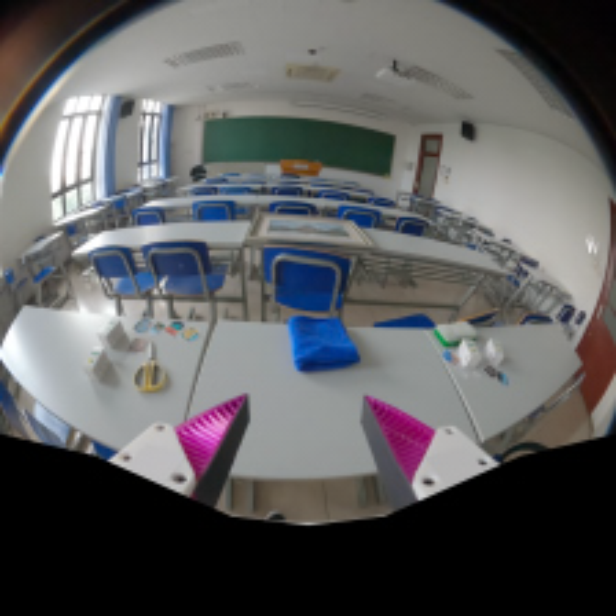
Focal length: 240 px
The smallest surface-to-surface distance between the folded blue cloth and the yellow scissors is 28.1 centimetres.
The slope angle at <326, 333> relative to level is 6°.
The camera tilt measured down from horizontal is 35°.
